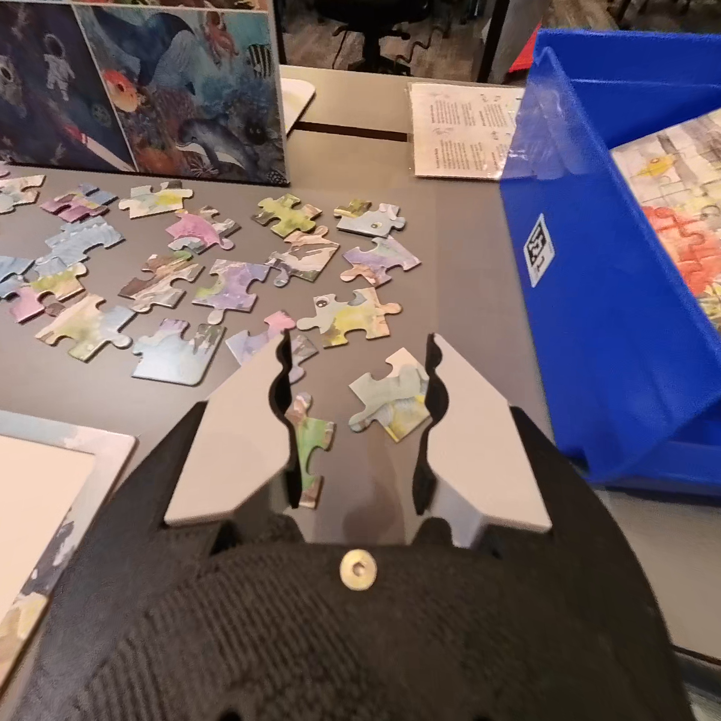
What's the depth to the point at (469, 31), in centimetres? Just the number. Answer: 255.3
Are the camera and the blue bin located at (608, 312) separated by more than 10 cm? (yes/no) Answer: Yes.
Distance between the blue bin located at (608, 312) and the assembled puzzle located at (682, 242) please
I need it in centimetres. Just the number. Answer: 13.2
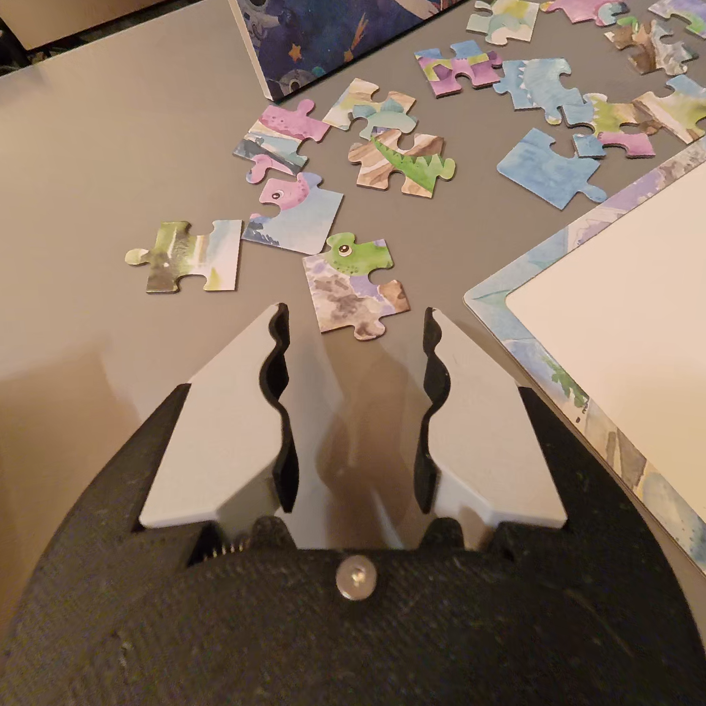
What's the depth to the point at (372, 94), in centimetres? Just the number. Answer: 22.3
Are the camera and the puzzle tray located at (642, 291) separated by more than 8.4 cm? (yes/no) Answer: Yes.
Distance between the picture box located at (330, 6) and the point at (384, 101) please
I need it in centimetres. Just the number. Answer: 6.0
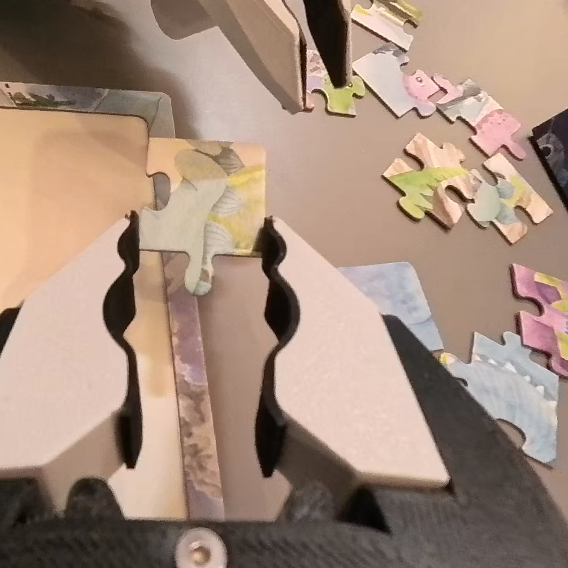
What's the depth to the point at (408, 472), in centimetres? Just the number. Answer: 6.9
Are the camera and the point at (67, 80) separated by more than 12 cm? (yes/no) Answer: Yes.
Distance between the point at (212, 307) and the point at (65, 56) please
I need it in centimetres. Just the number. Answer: 14.9
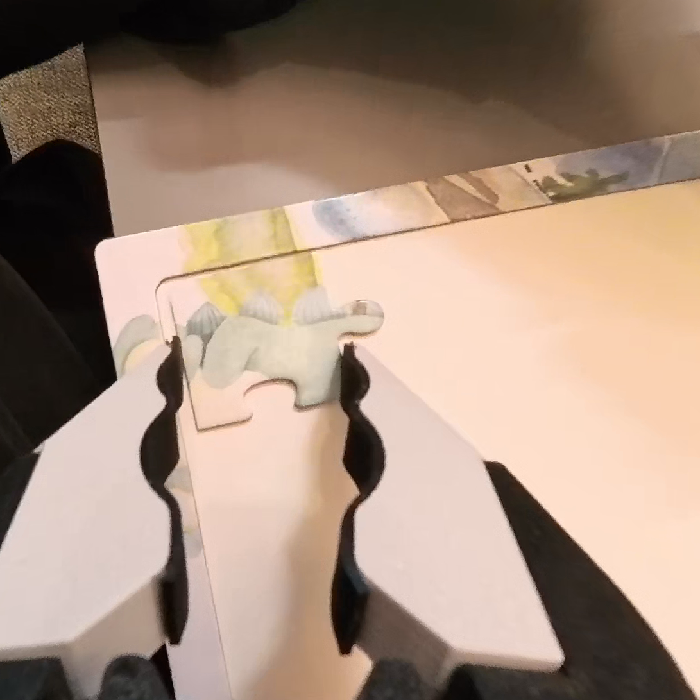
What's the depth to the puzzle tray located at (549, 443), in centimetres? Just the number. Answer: 16.7
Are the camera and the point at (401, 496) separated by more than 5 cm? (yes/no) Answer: Yes.
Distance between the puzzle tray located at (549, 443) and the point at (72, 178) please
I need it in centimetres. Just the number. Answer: 25.4
